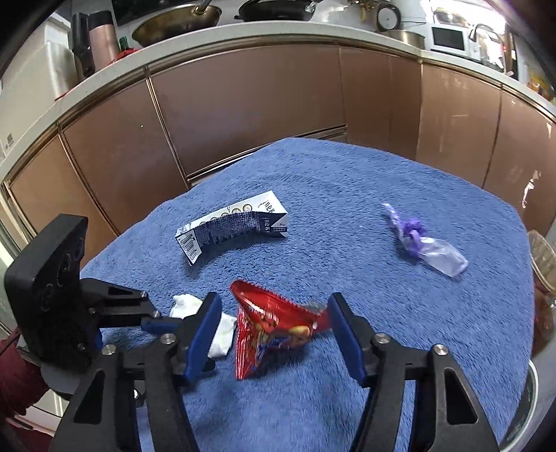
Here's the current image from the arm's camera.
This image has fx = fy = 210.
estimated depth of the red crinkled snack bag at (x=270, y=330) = 11.9 cm
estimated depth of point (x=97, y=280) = 14.8 cm
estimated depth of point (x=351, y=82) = 54.7 cm
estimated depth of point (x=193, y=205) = 33.8 cm
